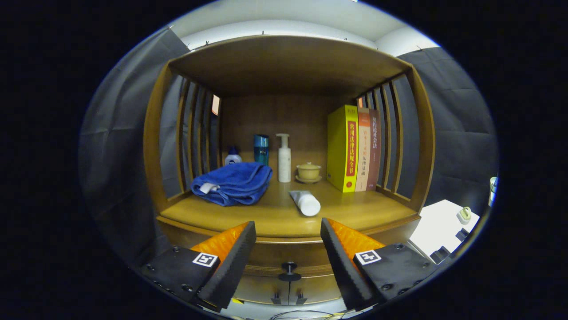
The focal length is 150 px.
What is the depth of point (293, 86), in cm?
41.1
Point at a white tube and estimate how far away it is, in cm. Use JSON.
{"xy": [305, 202], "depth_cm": 25.9}
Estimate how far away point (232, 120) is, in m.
0.51
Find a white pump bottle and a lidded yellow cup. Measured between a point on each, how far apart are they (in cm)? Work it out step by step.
White pump bottle: pixel (284, 158), depth ≈ 49.8 cm
Lidded yellow cup: pixel (309, 171), depth ≈ 47.0 cm
Difference in the image plane ≈ 9.4 cm
Depth difference = 49.8 − 47.0 = 2.8 cm
Total distance = √(difference in the image plane² + depth difference²) = √(9.4² + 2.8²) = 9.8 cm
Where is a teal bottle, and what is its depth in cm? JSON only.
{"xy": [261, 148], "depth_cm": 48.3}
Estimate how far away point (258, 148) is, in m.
0.48
